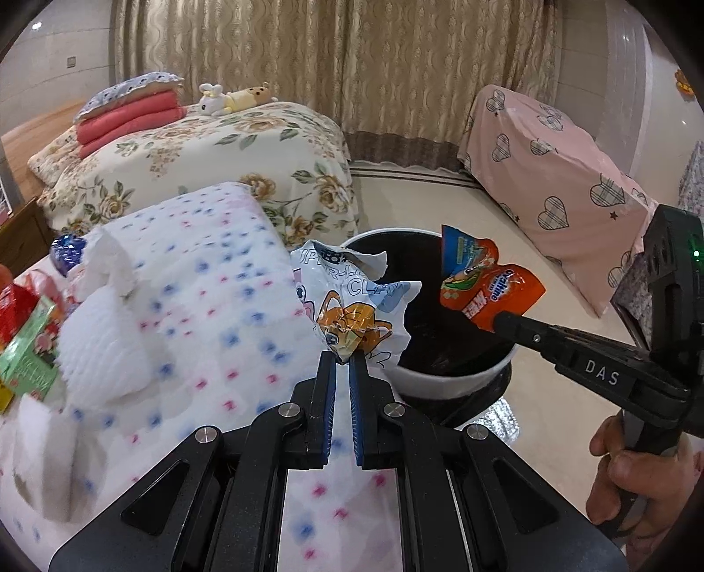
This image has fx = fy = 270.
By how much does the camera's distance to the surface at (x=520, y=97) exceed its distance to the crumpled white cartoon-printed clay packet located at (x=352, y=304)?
Depth difference is 42.3 inches.

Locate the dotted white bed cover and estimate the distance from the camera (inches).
(x=211, y=282), 8.1 inches

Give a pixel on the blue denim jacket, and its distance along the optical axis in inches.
I can't see the blue denim jacket here.

